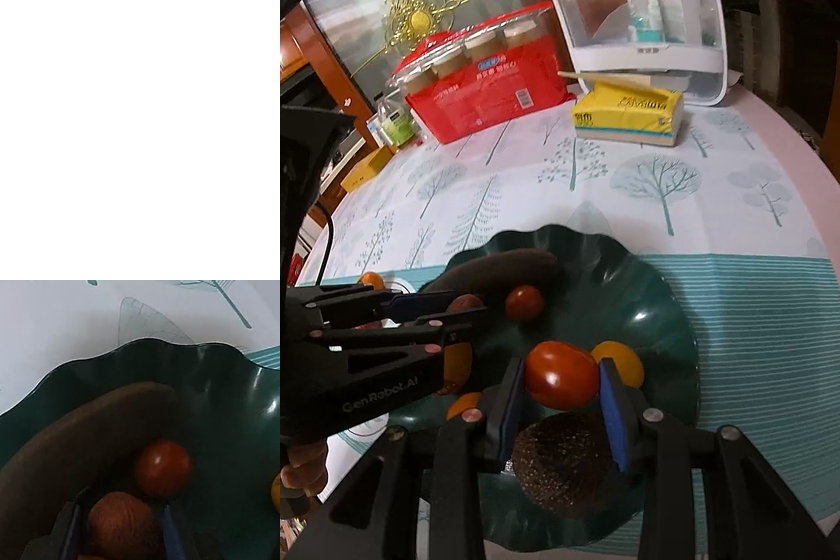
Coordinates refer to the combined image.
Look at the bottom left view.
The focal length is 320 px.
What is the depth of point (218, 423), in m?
0.17
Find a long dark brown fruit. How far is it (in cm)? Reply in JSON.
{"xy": [68, 443], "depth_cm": 13.5}
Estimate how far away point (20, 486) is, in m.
0.13
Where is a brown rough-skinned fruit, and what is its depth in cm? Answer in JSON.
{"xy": [122, 531], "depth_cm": 11.4}
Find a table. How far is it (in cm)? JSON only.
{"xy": [68, 287], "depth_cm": 21.1}
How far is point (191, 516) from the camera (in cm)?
15.6
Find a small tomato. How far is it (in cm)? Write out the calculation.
Pixel: (161, 467)
Opposite edges: (140, 490), (182, 448)
Size in the image = √((182 − 140)² + (490 − 448)²) = 59 px
True size ≈ 2.8 cm
Depth = focal length × true size ÷ size in the image = 320 × 2.8 ÷ 59 = 15.2 cm
